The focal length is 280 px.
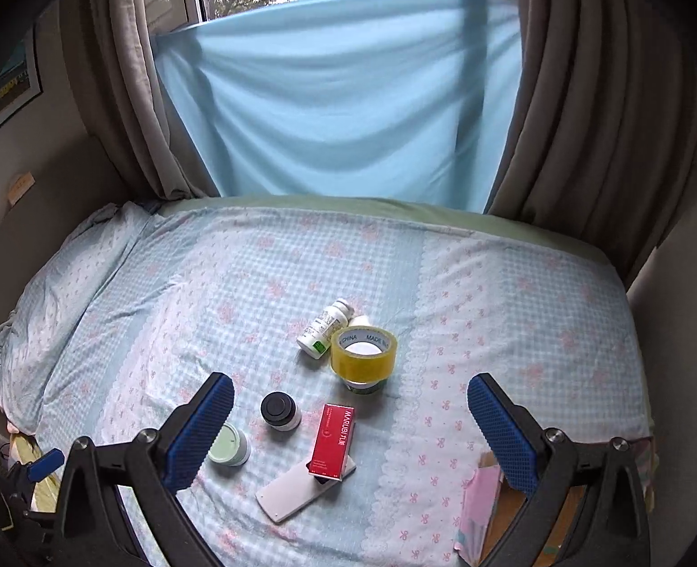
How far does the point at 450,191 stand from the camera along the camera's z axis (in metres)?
0.875

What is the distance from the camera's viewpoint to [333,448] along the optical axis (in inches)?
12.29

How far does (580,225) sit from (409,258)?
1.873 ft

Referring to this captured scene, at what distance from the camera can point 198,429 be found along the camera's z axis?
0.249ft

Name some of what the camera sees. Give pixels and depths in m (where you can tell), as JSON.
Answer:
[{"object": "blue sheet", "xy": [340, 102], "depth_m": 0.732}, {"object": "white flat case", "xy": [300, 487], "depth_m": 0.309}, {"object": "white bottle", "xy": [325, 329], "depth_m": 0.446}, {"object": "small dark-lidded jar", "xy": [280, 411], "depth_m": 0.361}, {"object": "red box", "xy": [333, 440], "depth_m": 0.320}, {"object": "yellow tape roll", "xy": [364, 351]}]

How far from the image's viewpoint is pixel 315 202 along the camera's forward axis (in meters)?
0.734

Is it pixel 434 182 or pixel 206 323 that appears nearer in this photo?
pixel 206 323

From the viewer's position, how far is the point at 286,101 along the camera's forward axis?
76.2cm

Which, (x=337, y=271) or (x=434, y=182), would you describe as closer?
(x=337, y=271)

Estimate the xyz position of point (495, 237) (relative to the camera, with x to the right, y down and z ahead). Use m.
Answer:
(0.344, -0.111, 0.577)

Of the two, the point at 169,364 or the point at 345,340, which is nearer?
the point at 345,340

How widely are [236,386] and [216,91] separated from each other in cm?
98.8

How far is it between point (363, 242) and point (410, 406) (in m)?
0.372

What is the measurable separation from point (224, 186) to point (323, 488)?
1194 millimetres

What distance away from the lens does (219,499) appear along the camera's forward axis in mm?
298

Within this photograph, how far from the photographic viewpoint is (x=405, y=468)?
328mm

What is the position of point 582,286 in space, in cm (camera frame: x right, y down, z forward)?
(54.9, -0.2, 47.5)

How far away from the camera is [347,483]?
322 millimetres
